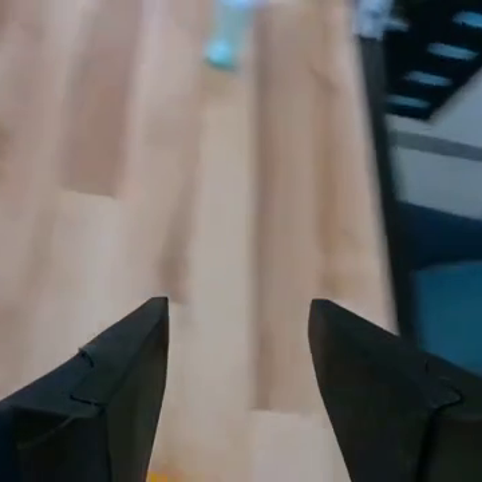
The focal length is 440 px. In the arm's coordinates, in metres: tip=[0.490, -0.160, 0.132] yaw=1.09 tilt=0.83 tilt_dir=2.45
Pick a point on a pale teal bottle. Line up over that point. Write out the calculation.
Pale teal bottle: pixel (233, 20)
Where the gripper would land: (168, 393)
Offset right in the picture ~ 0.026 m
Offset up in the picture ~ 0.236 m
Picture right, in the arm's axes = (cos(yaw), sin(yaw)) = (cos(1.09), sin(1.09)) = (0.462, 0.887)
Picture up, in the arm's axes = (-sin(yaw), cos(yaw)) = (-0.887, 0.462)
Move = offset right * picture right + offset up * picture up = 0.026 * (0.462, 0.887) + 0.236 * (-0.887, 0.462) = (-0.197, 0.132) m
New position = tip + move = (0.490, -0.160) + (-0.197, 0.132) = (0.293, -0.028) m
Length of the move = sqrt((-0.197)**2 + 0.132**2) = 0.237 m
Already lined up (within 0.02 m)? 0.237 >= 0.02, so no
